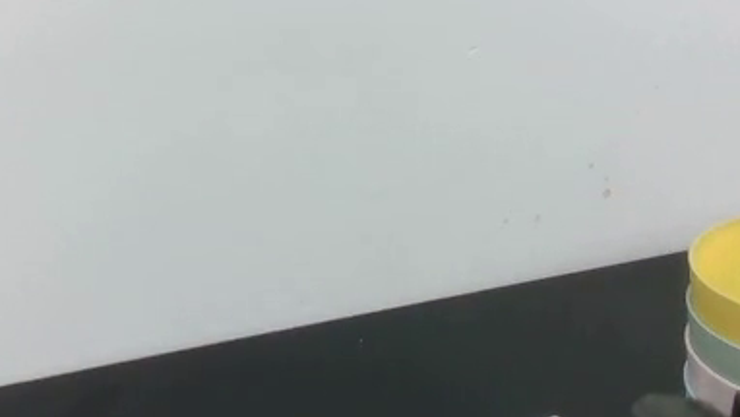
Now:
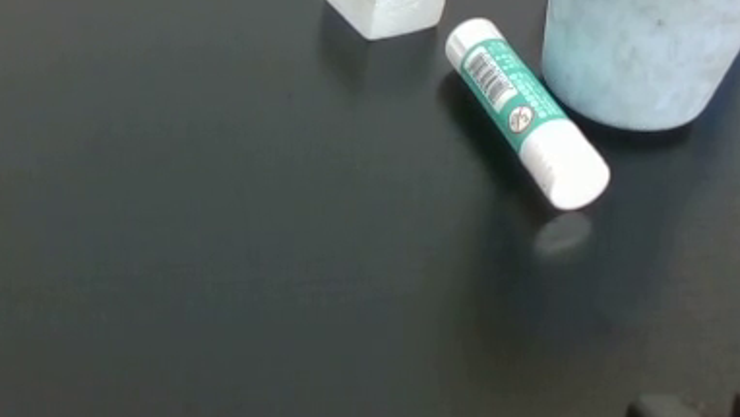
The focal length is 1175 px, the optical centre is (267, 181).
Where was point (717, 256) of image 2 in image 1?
out of view
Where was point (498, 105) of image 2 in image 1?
out of view
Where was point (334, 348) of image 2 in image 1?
out of view
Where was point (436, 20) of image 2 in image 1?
out of view
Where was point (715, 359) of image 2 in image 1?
out of view
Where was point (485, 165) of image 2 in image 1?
out of view
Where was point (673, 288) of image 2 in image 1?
out of view
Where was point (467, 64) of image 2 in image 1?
out of view
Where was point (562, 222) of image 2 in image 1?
out of view
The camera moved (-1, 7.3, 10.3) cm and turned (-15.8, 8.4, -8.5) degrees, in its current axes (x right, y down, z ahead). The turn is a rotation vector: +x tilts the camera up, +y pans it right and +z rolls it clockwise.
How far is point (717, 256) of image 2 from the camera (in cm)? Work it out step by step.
In image 1: out of view, so can't triangulate
Estimated depth: about 38.4 cm
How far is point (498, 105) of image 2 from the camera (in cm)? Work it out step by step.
In image 1: out of view, so can't triangulate
Estimated depth: about 41.8 cm
